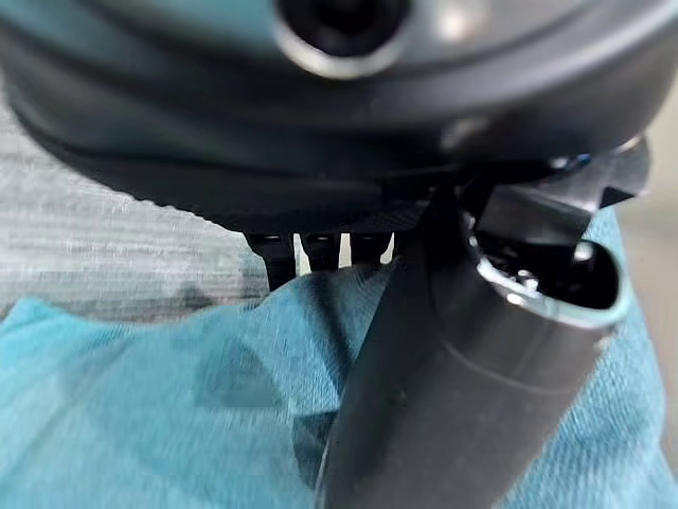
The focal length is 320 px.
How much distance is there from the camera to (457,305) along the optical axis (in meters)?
0.060

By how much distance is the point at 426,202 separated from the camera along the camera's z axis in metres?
0.075

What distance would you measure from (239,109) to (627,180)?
7.4 centimetres

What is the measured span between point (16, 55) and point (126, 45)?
0.018 meters

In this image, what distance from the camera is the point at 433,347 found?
6.6cm

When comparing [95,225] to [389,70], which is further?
[95,225]

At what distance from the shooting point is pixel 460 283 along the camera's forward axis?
5.9 cm

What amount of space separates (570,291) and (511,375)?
2.2 centimetres

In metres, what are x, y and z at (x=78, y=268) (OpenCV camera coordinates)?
(-0.226, 0.002, 0.263)

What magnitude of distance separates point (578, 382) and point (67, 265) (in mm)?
339

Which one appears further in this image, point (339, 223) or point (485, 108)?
point (339, 223)

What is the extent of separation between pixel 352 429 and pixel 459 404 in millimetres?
36

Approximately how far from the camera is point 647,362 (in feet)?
0.281

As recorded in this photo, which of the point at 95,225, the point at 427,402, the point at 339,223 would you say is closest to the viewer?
the point at 427,402

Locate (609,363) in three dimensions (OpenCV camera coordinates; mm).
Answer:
(70, 26, 88)

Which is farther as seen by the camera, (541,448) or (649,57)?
(541,448)

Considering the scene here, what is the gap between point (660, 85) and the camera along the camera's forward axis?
51 mm

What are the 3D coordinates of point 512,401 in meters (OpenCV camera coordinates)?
(0.030, 0.026, 0.062)

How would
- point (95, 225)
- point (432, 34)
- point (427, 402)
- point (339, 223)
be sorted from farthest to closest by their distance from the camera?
point (95, 225)
point (339, 223)
point (427, 402)
point (432, 34)

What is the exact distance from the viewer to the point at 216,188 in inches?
2.40

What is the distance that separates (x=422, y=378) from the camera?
2.71 inches

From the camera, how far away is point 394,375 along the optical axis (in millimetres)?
74
